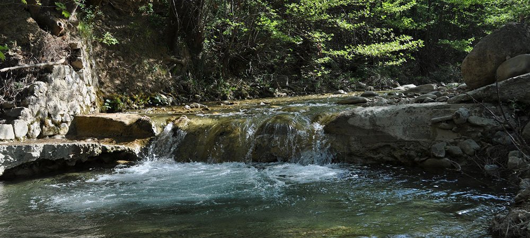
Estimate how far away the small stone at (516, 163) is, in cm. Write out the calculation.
Opposite edges: (506, 162), (525, 162)
Real span ≈ 23.8 cm
Span in pixels = 525 − 506 = 19 px
Focal length ≈ 370 px
Depth = focal length × real span / span in pixels = 370 × 23.8 / 19 = 463.5 cm
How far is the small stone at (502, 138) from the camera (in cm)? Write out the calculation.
Opposite edges: (493, 136), (511, 142)
Real span ≈ 29.2 cm
Span in pixels = √((511 − 493)² + (142 − 136)²) = 19 px
Depth = focal length × real span / span in pixels = 370 × 29.2 / 19 = 568.6 cm
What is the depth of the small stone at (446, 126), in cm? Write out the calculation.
Opposite edges: (437, 124), (453, 127)
Real span ≈ 27.1 cm
Span in pixels = √((453 − 437)² + (127 − 124)²) = 16 px
Depth = focal length × real span / span in pixels = 370 × 27.1 / 16 = 626.7 cm
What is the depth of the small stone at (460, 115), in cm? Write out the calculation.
Opposite edges: (460, 107), (460, 124)
Real span ≈ 26.7 cm
Span in pixels = 124 − 107 = 17 px
Depth = focal length × real span / span in pixels = 370 × 26.7 / 17 = 581.1 cm
